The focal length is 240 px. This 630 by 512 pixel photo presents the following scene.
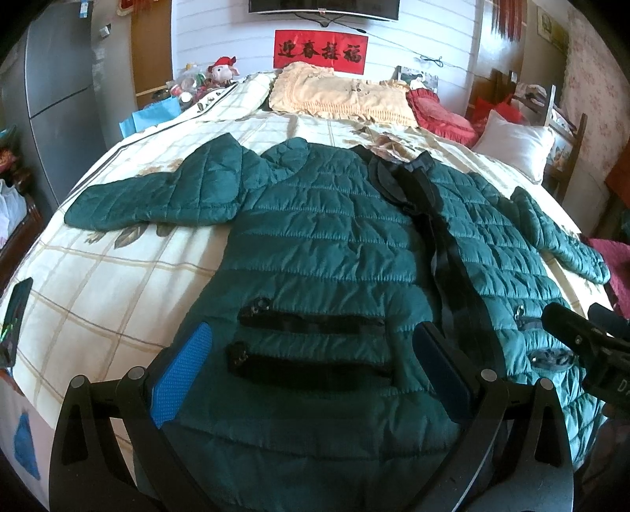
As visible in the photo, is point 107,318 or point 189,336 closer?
point 189,336

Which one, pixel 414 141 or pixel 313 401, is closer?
pixel 313 401

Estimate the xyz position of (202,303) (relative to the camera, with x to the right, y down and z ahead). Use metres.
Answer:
(-0.091, 0.038, 0.186)

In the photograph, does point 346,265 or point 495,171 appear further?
point 495,171

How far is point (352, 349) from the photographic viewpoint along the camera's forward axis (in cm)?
16.5

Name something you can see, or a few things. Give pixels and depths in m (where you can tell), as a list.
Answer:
- grey fridge (55, 87)
- phone (16, 315)
- bed sheet (118, 284): 0.219 m
- dark green quilted jacket (327, 236): 0.247 m

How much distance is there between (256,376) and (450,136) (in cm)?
113.0

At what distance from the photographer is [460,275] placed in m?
0.22

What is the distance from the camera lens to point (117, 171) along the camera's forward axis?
1.342 ft

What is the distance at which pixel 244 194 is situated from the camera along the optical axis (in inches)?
11.31

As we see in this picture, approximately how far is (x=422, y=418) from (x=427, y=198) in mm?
289

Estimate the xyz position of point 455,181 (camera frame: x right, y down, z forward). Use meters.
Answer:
(0.264, -0.141, 0.375)

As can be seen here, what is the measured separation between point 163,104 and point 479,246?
1.15m

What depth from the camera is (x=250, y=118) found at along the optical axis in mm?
681

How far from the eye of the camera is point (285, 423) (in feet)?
0.40

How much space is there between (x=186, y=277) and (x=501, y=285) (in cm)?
34.6

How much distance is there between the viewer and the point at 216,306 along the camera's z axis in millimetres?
184

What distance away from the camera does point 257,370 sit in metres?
0.15
